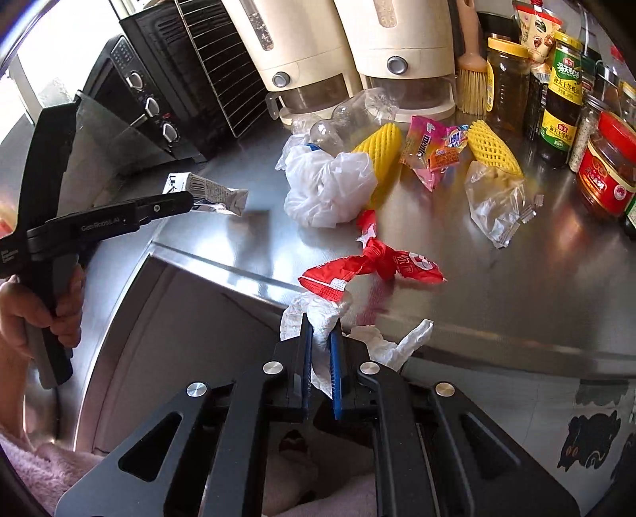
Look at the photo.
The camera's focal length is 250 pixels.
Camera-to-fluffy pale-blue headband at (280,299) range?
not visible
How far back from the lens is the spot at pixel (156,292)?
approximately 0.333 m
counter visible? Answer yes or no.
yes
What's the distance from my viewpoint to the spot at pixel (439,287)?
approximately 0.165 m
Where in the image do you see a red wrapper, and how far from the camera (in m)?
(374,267), 0.149 m
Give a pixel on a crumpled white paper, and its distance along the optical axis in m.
(318,318), 0.109 m
